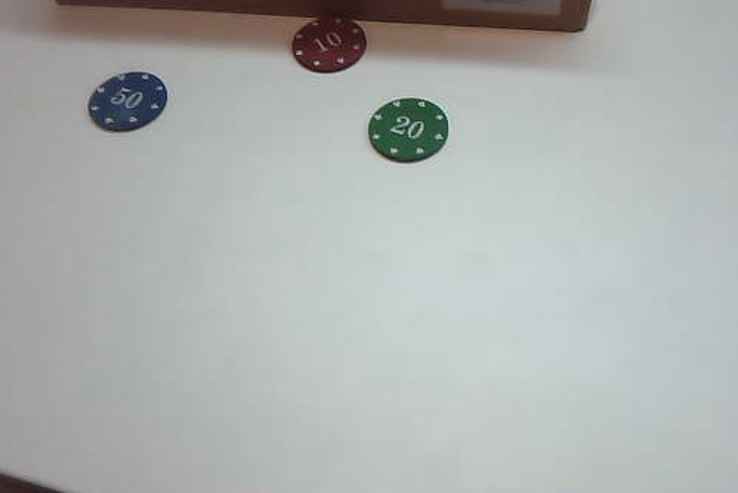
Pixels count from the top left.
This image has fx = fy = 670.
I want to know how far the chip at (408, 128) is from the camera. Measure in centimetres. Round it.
32 cm
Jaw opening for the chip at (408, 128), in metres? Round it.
0.04 m
